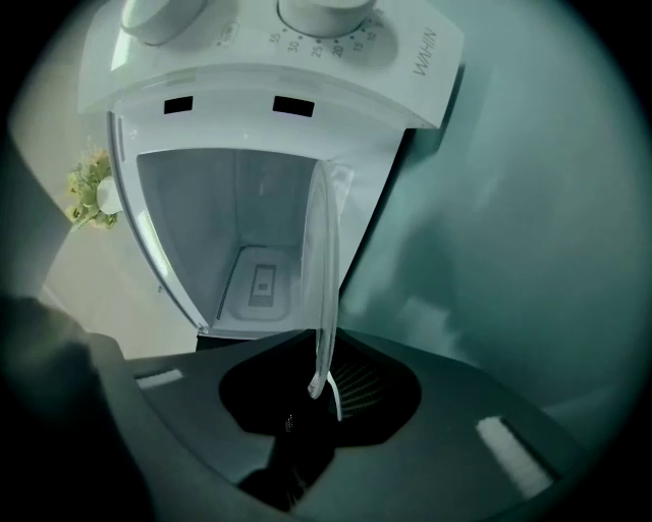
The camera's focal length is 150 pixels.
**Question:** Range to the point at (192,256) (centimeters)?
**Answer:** 17.6 cm

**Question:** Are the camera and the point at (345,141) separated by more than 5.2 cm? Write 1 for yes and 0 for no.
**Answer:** 1

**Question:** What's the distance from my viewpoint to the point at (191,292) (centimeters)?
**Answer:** 17.3 cm

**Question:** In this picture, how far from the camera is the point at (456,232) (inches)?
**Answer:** 2.7 in

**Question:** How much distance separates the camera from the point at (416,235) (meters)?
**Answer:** 0.098 m

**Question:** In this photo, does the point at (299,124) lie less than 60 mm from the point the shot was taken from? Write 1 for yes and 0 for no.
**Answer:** 0

